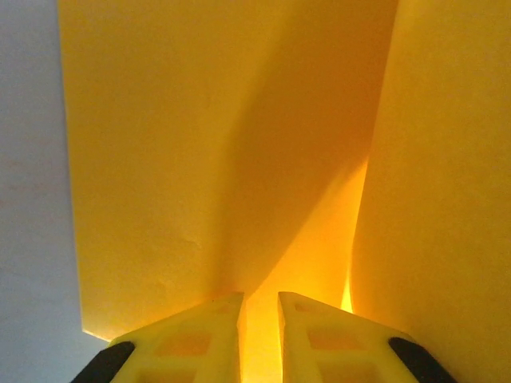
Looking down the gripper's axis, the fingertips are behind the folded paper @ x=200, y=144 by 0.6 centimeters.
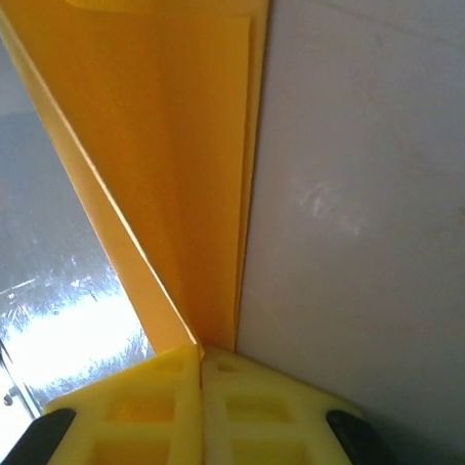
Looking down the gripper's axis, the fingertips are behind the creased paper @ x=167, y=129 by 0.5 centimeters.
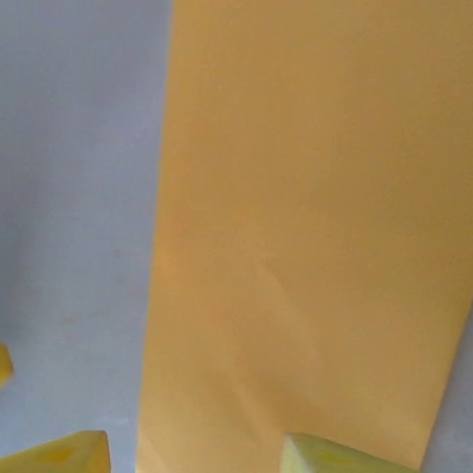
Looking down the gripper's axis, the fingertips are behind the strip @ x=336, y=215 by 5.9 centimeters.
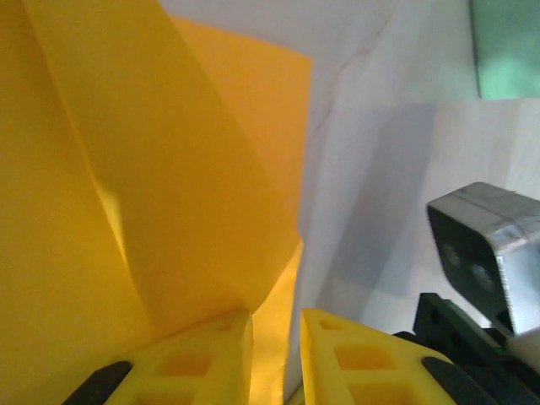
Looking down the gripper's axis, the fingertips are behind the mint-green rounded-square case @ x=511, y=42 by 23.5 centimeters.
